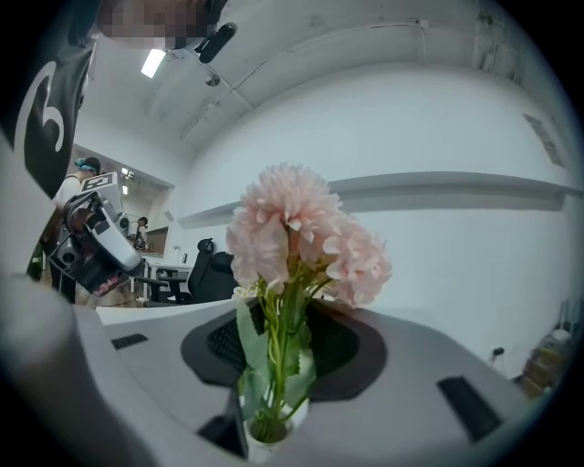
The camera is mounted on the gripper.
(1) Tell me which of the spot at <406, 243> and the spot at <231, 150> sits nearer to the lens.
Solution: the spot at <406, 243>
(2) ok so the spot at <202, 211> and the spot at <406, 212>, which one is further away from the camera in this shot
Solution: the spot at <202, 211>
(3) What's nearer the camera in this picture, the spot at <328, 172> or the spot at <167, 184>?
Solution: the spot at <328, 172>
